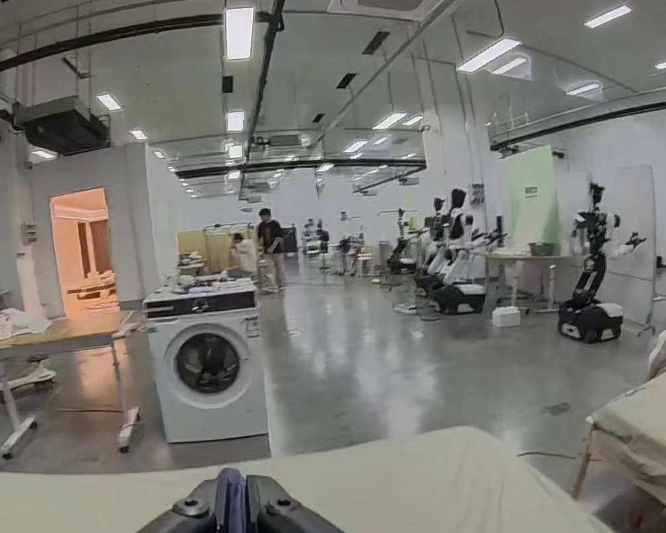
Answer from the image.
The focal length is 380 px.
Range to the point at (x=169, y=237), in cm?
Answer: It's about 715 centimeters away.
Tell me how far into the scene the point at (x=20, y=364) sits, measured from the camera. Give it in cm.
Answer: Depth: 326 centimeters.
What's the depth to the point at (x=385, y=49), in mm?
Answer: Estimated at 7971 millimeters.
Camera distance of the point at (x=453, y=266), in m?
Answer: I'd say 4.84 meters.
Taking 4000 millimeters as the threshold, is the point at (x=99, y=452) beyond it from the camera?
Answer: no
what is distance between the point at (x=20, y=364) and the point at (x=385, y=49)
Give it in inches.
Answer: It's about 361 inches.
